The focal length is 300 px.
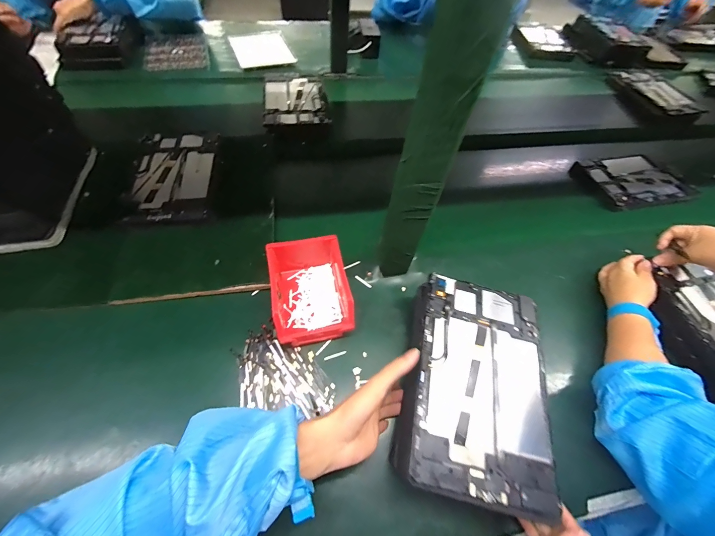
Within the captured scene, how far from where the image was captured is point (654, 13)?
51.95 inches

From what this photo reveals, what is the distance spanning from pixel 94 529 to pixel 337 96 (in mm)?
1003

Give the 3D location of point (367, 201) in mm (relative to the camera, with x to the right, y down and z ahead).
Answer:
(23, -150, 678)

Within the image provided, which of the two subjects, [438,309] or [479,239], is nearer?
[438,309]

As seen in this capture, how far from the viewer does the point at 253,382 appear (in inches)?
16.03

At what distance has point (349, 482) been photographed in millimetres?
358

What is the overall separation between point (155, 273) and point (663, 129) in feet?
4.29

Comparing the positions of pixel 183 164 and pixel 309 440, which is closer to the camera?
pixel 309 440

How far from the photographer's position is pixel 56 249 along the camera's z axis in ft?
1.63

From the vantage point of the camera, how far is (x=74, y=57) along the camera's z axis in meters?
0.81

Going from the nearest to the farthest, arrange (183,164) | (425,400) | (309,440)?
(309,440), (425,400), (183,164)

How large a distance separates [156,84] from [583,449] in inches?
49.04

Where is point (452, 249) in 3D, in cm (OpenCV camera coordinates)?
(17.7, -3.5, 56.1)

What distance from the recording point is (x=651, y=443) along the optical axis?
0.34 m

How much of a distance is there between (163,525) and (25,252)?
1.691 ft

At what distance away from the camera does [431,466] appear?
29.4 cm

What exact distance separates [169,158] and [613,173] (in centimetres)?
97.5

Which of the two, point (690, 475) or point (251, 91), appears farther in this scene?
point (251, 91)

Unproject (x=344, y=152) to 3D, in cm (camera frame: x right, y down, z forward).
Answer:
(-3.1, -27.0, 70.1)

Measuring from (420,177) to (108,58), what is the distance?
3.487ft

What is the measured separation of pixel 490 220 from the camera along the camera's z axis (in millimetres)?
627

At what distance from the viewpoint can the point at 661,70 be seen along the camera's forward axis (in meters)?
1.07

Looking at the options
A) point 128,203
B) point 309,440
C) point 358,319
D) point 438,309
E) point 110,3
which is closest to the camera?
point 309,440
